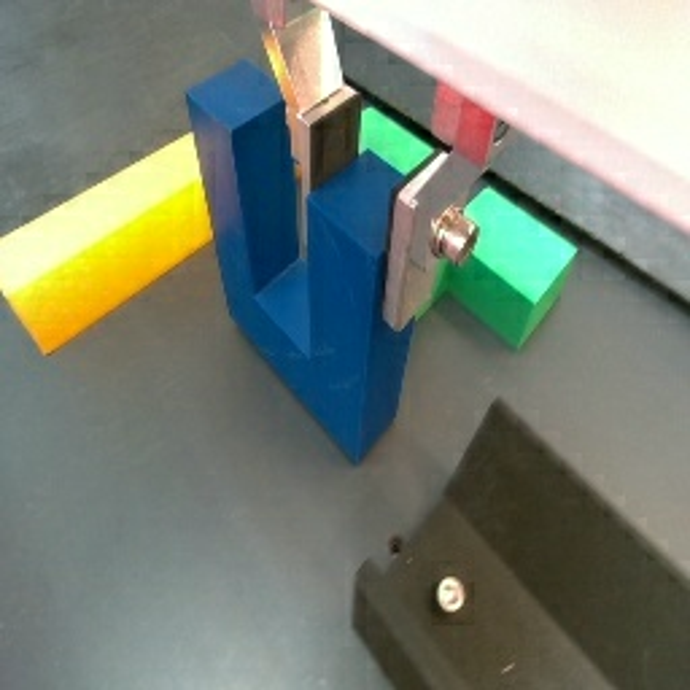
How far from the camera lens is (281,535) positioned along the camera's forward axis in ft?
0.610

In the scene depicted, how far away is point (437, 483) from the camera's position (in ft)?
0.648

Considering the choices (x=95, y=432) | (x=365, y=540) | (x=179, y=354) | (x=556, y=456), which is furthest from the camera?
(x=179, y=354)

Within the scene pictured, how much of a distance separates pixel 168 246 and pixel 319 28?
0.166 meters

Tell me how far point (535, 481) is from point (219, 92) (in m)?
0.175

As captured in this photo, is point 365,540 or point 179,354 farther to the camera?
point 179,354

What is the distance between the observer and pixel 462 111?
0.102 metres

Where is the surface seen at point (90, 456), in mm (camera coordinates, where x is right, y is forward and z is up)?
(-120, 205, -40)

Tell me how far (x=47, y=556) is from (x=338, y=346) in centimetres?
14.4

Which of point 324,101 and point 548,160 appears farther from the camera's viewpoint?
point 548,160

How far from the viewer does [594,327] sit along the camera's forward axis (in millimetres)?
243

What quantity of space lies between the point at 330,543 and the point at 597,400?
15.0cm

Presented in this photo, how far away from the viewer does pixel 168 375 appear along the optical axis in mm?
228

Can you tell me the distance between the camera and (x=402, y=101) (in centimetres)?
34.1

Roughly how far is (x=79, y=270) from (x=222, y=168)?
0.339 ft

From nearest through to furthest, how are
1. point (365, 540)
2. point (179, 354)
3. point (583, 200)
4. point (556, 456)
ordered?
1. point (556, 456)
2. point (365, 540)
3. point (179, 354)
4. point (583, 200)

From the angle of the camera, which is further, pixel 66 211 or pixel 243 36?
pixel 243 36

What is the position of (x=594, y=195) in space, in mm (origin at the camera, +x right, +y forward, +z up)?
(166, 270, 74)

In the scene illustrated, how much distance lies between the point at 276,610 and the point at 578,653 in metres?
0.116

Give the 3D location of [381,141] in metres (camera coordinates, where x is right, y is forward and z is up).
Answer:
(0.030, 0.282, 0.104)

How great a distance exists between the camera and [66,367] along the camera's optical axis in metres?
0.231

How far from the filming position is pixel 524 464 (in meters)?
0.168

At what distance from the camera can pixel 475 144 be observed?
105 millimetres
